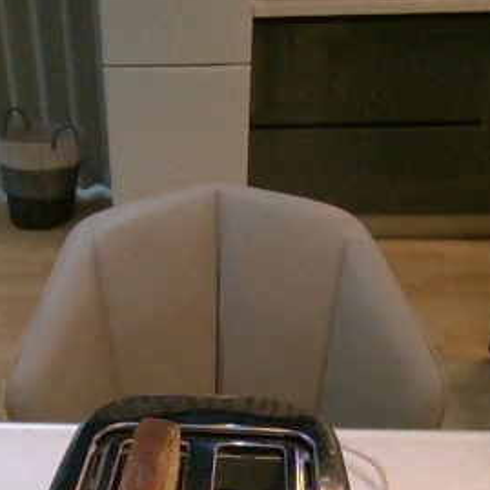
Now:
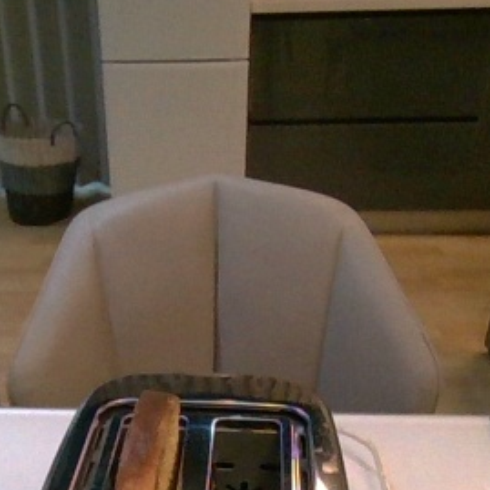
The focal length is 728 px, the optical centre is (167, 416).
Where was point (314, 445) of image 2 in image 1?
[320, 473]
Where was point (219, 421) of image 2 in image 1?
[221, 447]
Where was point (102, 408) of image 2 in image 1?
[100, 433]
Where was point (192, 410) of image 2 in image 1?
[193, 435]
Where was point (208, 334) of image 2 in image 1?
[210, 345]
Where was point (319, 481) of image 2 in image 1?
out of view
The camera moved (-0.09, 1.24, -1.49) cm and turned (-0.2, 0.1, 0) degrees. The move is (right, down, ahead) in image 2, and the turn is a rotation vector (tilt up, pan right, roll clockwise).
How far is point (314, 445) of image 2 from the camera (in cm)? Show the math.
Same point in image 1: (320, 473)
Lens distortion: small
Corrected for the turn = (320, 473) rotated by (0.2, -0.1, 0) degrees = (319, 470)
Parallax in y = 470 - 445 = 25 px
Pixels from centre = 470 - 416 = 54 px
Depth = (focal length * move down - pixels from centre * move ahead) / parallax = (728 * 1.24 - 54 * (-1.49)) / 25 = (902.72 - (-80.46)) / 25 = 983.18 / 25 = 39.3 cm
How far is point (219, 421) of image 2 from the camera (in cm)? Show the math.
Same point in image 1: (221, 447)
Lens distortion: small
Corrected for the turn = (221, 447) rotated by (0.2, -0.1, 0) degrees = (220, 444)
Parallax in y = 444 - 421 = 23 px
Pixels from centre = 444 - 416 = 28 px
Depth = (focal length * move down - pixels from centre * move ahead) / parallax = (728 * 1.24 - 28 * (-1.49)) / 23 = (902.72 - (-41.72)) / 23 = 944.44 / 23 = 41.1 cm
